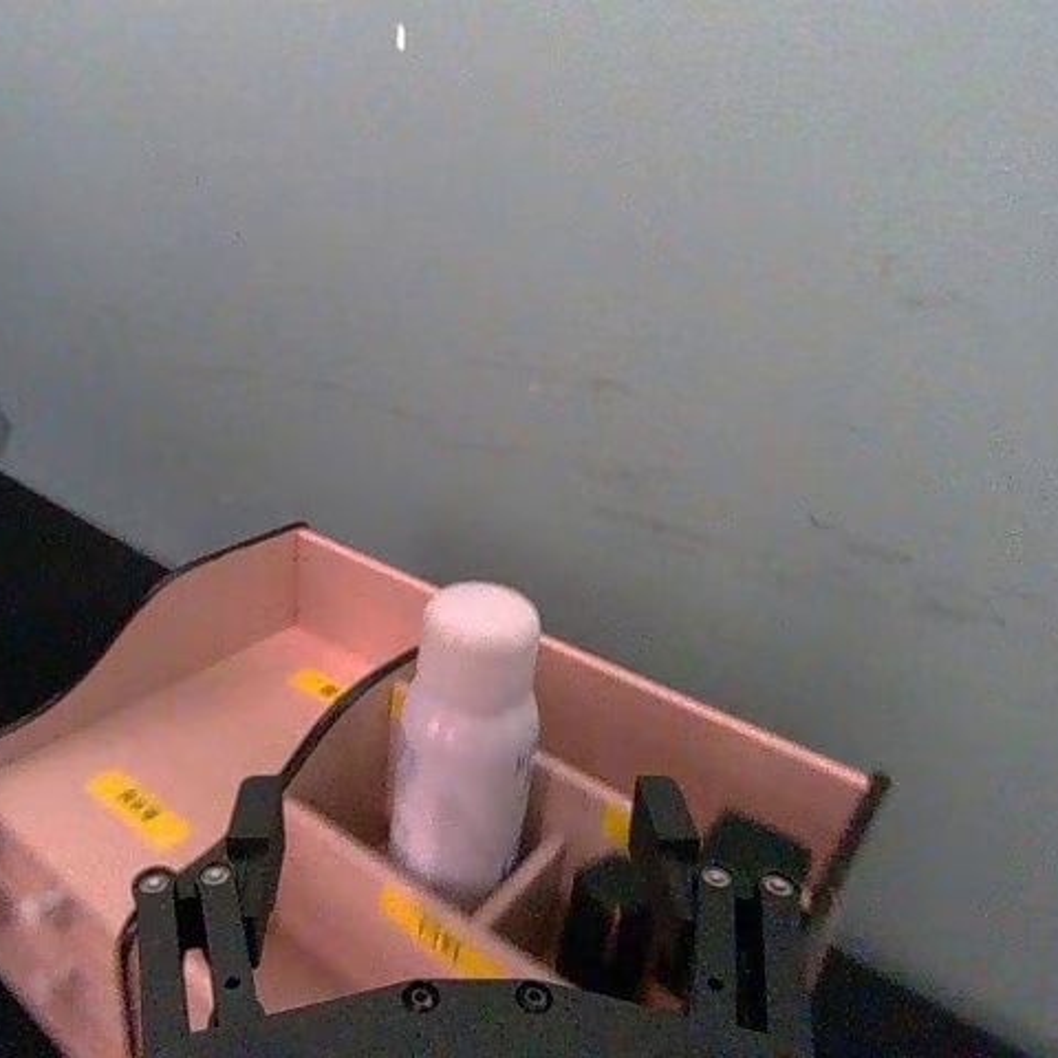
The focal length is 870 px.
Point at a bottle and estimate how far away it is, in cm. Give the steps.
Pixel: (470, 728)
Opposite edges: (402, 734), (532, 753)
Size in pixels = sqrt((532 - 402)**2 + (753 - 734)**2) = 131 px
Physical size ~ 4.0 cm
Distance from the camera = focal length * physical size / size in pixels = 870 * 4.0 / 131 = 26.6 cm
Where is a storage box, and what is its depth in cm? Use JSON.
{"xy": [117, 781], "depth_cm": 33.3}
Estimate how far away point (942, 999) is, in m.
0.38
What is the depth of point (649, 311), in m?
0.37
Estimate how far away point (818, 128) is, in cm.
30.9
